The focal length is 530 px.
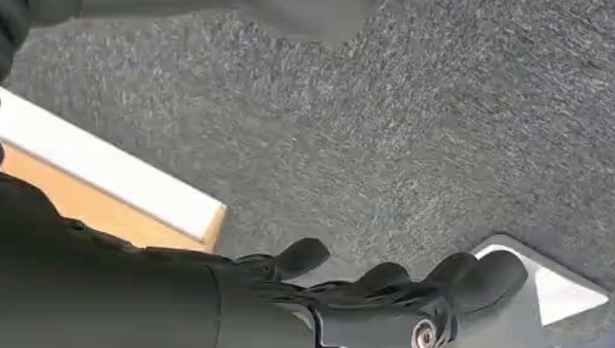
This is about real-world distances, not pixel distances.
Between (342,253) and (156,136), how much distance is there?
1.660 ft

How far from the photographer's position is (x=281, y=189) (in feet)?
3.912

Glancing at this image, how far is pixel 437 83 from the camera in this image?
79.8 centimetres

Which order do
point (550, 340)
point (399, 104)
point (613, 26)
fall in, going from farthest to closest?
point (550, 340) > point (399, 104) > point (613, 26)

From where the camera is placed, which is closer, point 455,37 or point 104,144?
point 455,37

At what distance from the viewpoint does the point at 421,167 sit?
0.951 metres

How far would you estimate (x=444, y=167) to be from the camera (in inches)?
36.48

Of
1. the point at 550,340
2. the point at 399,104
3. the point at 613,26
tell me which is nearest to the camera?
the point at 613,26

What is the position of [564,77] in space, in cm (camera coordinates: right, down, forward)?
(35.7, -13.5, 69.7)

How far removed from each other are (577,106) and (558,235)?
310mm

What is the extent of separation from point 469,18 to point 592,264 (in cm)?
56.7

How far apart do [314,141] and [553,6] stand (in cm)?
50.9

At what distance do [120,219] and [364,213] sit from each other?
0.563m

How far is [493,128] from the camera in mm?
815

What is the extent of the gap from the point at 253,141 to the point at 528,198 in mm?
550

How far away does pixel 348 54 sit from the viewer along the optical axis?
82.7 centimetres

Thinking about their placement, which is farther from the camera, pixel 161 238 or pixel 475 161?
pixel 161 238

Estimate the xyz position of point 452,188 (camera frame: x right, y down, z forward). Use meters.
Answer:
(0.270, 0.027, 0.958)

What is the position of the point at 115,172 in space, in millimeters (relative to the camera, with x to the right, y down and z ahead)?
(-455, -2, 1341)

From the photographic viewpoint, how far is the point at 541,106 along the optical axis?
0.746 m

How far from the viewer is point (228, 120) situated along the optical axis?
42.59 inches

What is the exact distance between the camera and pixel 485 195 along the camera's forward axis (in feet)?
3.071

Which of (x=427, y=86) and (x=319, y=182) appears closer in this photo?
(x=427, y=86)
